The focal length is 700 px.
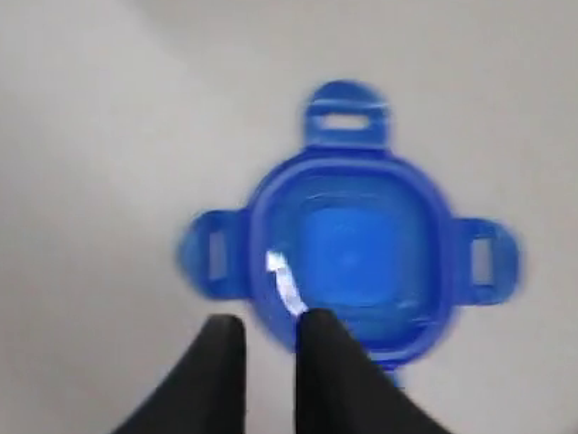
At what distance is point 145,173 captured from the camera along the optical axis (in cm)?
25.2

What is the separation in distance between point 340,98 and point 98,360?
0.435 feet

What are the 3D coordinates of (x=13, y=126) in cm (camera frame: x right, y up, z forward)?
(-9.8, 3.2, 24.2)

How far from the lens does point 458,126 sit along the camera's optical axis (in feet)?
0.92

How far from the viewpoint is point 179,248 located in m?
0.25

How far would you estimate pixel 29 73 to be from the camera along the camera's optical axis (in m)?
0.24

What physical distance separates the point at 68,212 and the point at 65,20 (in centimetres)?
6.9

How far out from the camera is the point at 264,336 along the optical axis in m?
0.26

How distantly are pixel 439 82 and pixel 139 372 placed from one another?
0.16m

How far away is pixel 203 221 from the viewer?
0.26m

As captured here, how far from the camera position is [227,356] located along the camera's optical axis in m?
0.10

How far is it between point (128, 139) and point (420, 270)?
4.79 inches

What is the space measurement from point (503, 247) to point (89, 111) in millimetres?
168

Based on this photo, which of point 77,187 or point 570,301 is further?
point 570,301

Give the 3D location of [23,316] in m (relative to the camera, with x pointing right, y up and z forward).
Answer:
(-0.093, -0.035, 0.240)

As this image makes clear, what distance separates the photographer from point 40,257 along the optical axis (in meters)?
0.24

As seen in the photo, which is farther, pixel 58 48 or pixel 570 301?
pixel 570 301

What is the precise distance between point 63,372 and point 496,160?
0.18 m

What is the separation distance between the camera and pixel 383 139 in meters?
0.27

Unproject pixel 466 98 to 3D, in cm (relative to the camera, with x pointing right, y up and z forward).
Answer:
(7.1, 4.7, 28.3)
